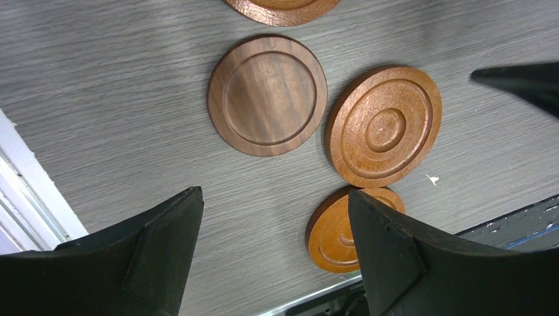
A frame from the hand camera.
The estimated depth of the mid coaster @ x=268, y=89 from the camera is 20.6 centimeters.
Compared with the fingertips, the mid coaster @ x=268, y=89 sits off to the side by 0.5 centimeters left.
